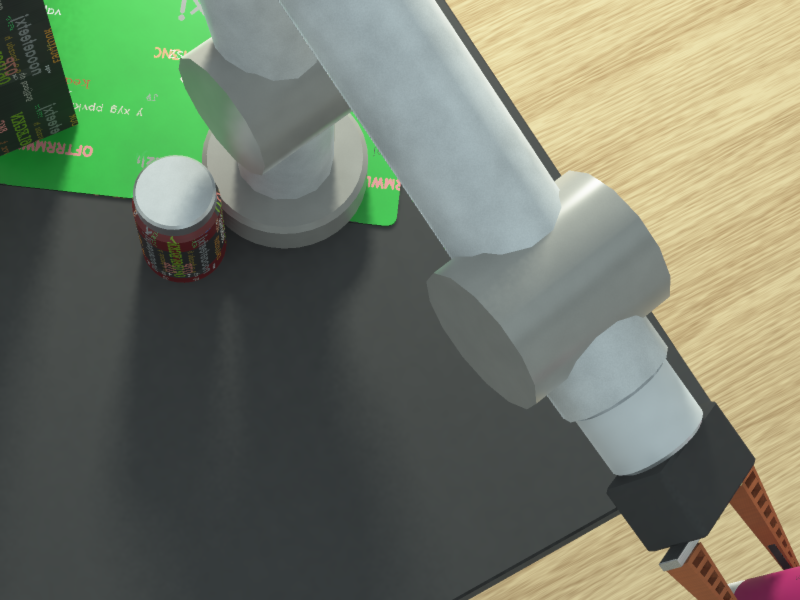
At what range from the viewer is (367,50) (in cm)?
94.1

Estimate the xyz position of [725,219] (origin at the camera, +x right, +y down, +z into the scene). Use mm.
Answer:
(424, -105, 2205)

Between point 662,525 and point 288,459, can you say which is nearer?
point 662,525

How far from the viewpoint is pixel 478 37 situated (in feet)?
7.52

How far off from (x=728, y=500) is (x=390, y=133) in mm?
295

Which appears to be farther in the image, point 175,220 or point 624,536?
point 624,536

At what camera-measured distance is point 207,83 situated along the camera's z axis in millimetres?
1145

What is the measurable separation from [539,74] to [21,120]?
1.10 m

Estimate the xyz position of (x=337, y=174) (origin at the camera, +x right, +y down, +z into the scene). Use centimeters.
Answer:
(-4.8, -9.6, 129.4)

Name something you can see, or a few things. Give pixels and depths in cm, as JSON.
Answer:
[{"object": "jar", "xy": [179, 218], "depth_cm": 120.5}]

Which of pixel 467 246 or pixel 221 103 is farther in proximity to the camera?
pixel 221 103

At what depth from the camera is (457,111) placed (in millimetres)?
947

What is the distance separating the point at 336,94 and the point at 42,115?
0.897ft

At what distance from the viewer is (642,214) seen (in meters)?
2.20

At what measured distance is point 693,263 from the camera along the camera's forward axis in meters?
2.18

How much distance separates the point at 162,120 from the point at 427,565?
0.41m

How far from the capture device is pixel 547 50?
7.511ft

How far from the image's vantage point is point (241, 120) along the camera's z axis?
113.3cm
